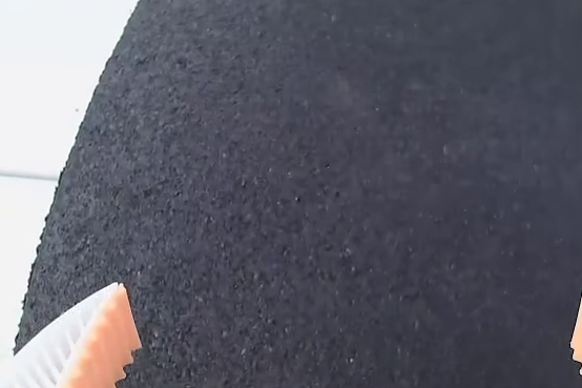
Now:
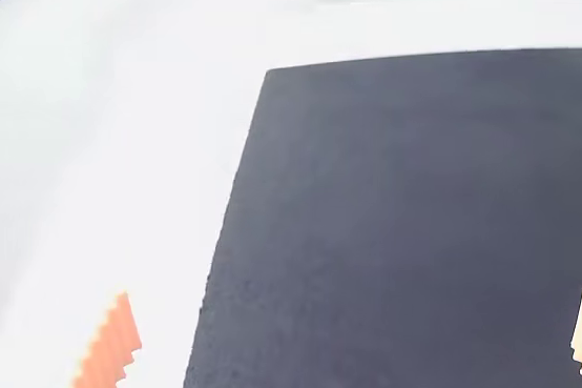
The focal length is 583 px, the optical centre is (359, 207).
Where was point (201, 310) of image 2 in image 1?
out of view
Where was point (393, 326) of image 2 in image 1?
[435, 31]
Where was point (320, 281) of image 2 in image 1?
out of view
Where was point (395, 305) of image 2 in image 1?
[437, 7]
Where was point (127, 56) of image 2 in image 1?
out of view
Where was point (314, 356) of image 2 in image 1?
[312, 54]
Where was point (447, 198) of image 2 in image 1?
out of view
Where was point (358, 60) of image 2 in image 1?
out of view
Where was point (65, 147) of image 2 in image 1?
out of view
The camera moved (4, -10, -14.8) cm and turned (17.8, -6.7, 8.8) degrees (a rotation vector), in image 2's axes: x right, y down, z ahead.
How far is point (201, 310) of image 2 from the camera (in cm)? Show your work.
In image 1: out of view, so can't triangulate
Depth by eye ≈ 48.0 cm
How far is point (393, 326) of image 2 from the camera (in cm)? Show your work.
In image 1: (435, 31)
Lens distortion: too large to triangulate
Depth by eye ≈ 44.4 cm
